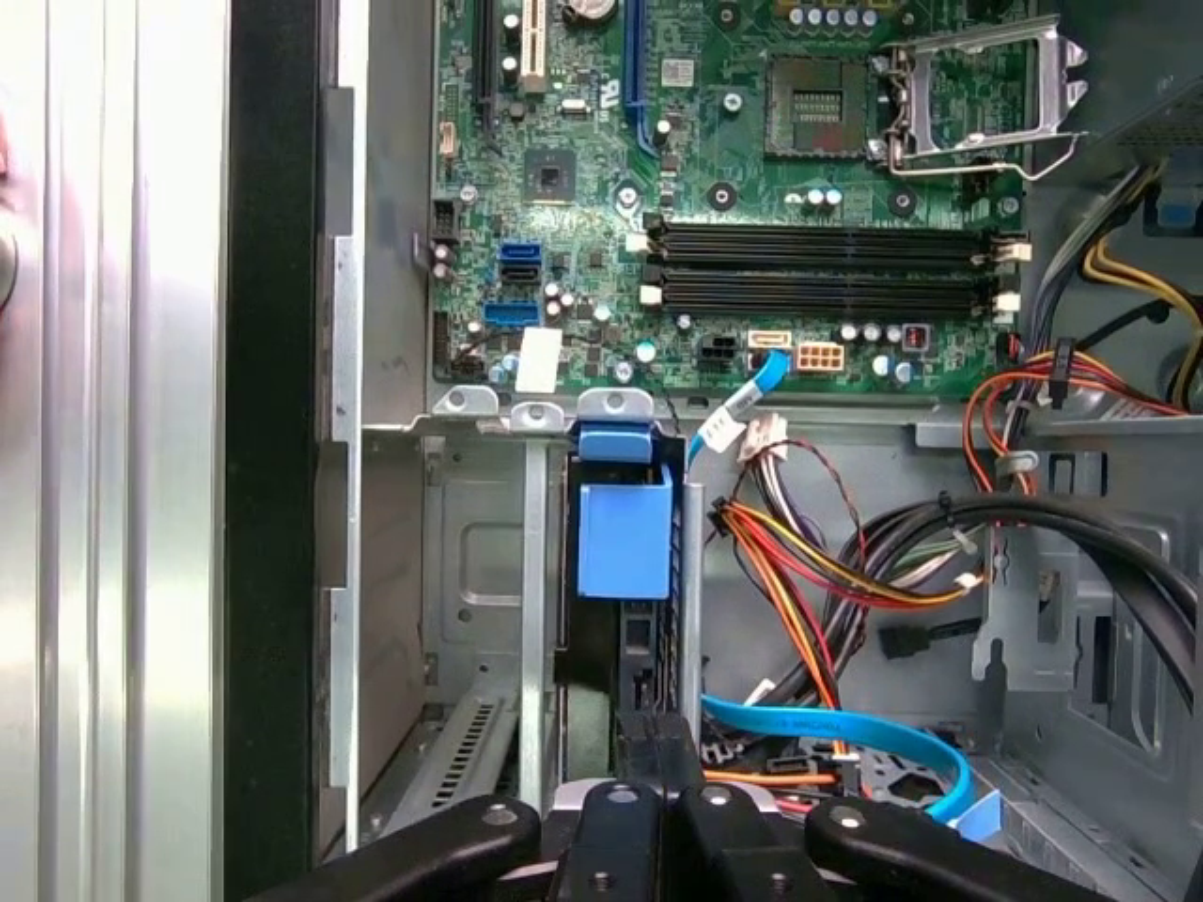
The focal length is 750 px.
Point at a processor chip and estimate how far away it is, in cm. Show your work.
Pixel: (816, 111)
Edges: (767, 107), (867, 107)
Apparent span = 867 - 767 = 100 px
Actual span ~ 4.1 cm
Depth = focal length * actual span / apparent span = 750 * 4.1 / 100 = 30.7 cm
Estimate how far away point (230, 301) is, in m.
0.15
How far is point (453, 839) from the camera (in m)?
0.10
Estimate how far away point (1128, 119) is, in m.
0.26
